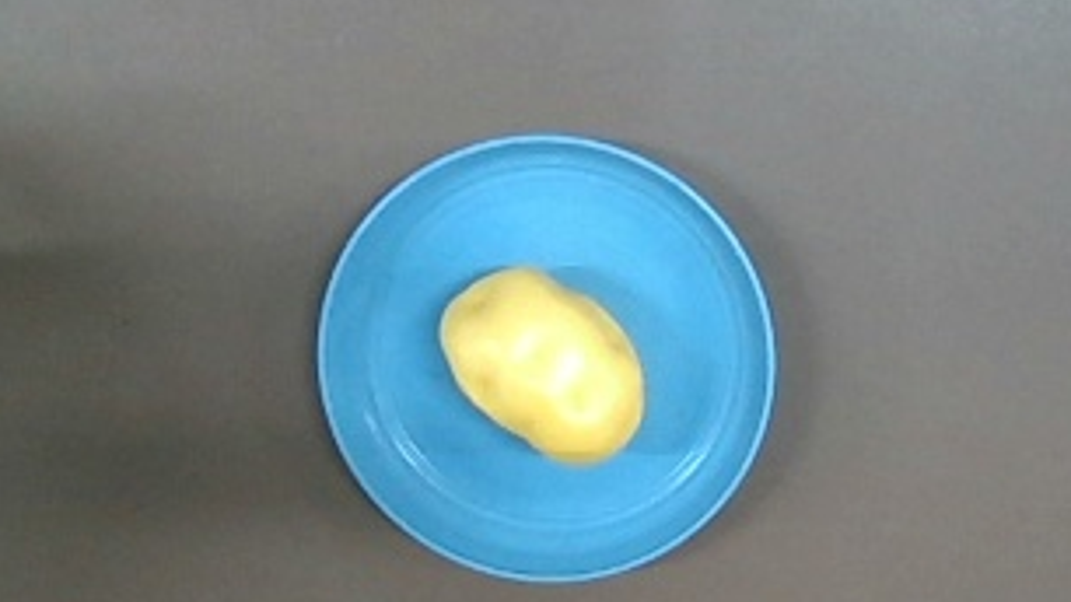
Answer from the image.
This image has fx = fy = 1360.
The real width of the blue plate is roughly 0.196 m.
In camera coordinates, the blue plate has a depth of 0.580 m.
